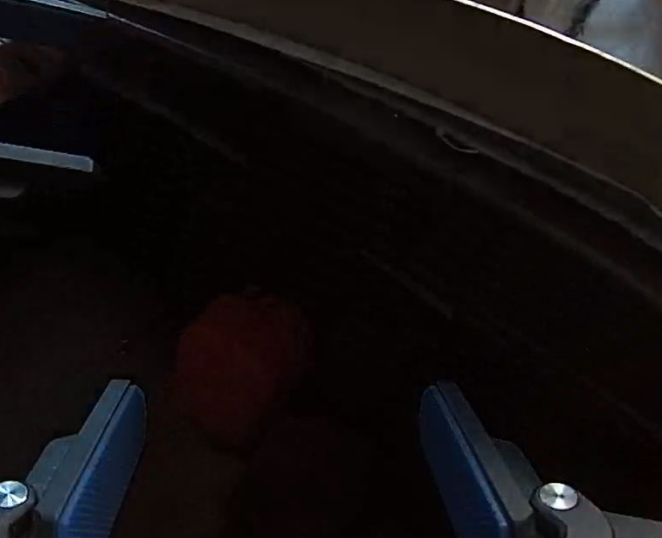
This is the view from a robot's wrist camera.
more distant of the spot at (x=537, y=5) / the spot at (x=604, y=204) = spot at (x=537, y=5)
more distant of the spot at (x=553, y=77) / the spot at (x=91, y=480) = spot at (x=553, y=77)
depth reading for the spot at (x=112, y=479) (inches) = 3.7
the spot at (x=481, y=454) z-depth (inches) = 3.6
the spot at (x=655, y=211) z distance from camera (inches) = 4.2
measured distance the spot at (x=481, y=454) to the spot at (x=91, y=480) (inches) = 2.8
measured distance the spot at (x=655, y=211) to the spot at (x=537, y=5) (inches) = 3.5
